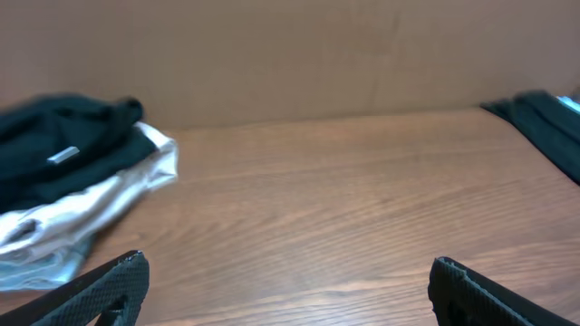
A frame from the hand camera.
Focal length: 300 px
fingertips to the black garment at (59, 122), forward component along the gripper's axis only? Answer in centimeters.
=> About 27.1 centimeters
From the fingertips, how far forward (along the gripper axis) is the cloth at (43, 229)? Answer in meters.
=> About 0.142 meters
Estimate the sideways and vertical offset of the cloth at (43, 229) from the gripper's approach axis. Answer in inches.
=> Left 8.9 inches and down 3.9 inches
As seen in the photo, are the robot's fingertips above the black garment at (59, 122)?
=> No
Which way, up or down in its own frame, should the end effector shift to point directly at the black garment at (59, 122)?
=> Down
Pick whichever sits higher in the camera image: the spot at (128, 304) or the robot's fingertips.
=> The robot's fingertips
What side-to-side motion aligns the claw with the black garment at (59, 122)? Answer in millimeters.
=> Left 283 millimeters
